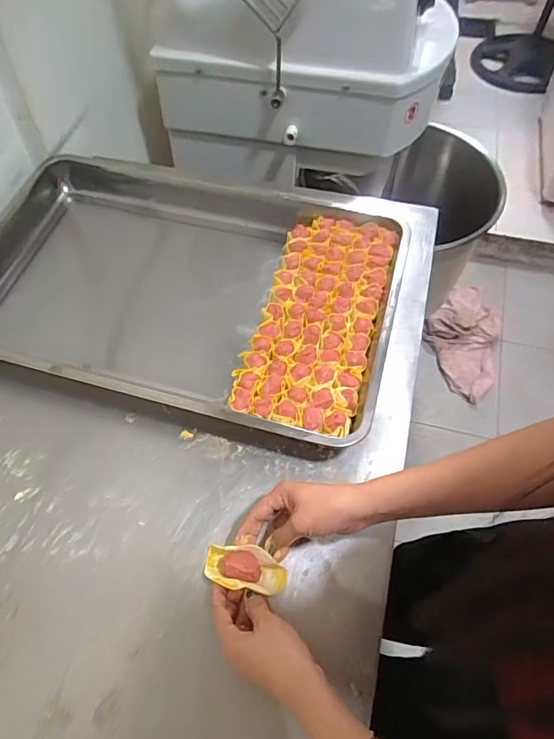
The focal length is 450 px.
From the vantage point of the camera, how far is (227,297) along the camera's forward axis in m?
0.675

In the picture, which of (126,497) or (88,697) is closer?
(88,697)

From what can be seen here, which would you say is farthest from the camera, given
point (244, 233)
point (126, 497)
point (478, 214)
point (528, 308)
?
point (528, 308)

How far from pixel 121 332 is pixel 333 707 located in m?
0.502

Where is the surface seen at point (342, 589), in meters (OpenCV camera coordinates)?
(0.066, 0.233, 0.444)

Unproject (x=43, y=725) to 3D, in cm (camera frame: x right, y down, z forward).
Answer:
(-22.0, 33.6, 35.5)

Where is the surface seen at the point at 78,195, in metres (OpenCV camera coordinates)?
(-0.337, -0.279, 0.773)

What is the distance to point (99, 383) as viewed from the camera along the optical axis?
0.516 metres

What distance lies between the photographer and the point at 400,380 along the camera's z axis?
0.591 m

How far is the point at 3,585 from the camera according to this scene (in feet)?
1.381

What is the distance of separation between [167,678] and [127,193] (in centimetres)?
70.4

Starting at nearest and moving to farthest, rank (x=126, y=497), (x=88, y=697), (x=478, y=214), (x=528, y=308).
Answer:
(x=88, y=697)
(x=126, y=497)
(x=478, y=214)
(x=528, y=308)

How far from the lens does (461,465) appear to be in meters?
0.396

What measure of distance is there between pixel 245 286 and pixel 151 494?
0.343m

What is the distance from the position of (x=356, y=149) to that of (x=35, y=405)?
2.461 ft

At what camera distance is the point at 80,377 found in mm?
518

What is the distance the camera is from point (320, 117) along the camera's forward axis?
89.2 centimetres

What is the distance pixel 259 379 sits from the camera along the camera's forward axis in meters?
0.547

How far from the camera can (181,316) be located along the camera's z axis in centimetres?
65.0

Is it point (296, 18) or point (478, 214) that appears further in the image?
point (478, 214)

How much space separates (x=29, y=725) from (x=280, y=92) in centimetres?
98.5

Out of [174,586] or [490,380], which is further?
[490,380]

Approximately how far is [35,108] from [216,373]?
52.1cm
